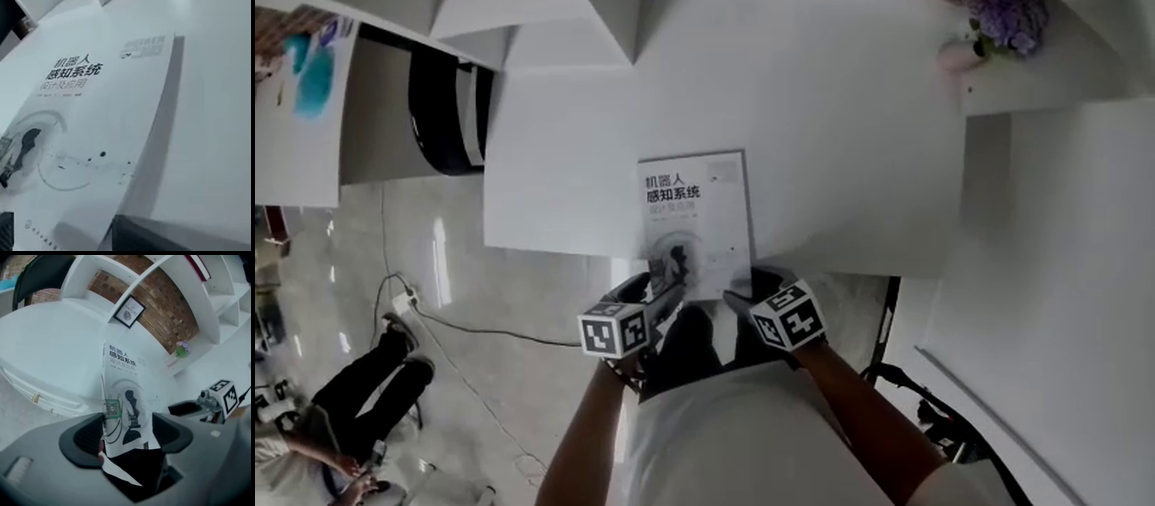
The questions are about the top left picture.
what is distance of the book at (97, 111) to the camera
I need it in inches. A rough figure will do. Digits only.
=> 7
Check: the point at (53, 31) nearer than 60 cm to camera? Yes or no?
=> Yes
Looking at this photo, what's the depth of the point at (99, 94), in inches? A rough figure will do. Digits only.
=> 7
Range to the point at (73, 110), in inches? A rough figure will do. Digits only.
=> 7
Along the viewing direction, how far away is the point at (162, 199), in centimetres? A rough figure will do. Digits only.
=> 13
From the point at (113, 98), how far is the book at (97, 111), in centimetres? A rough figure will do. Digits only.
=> 2
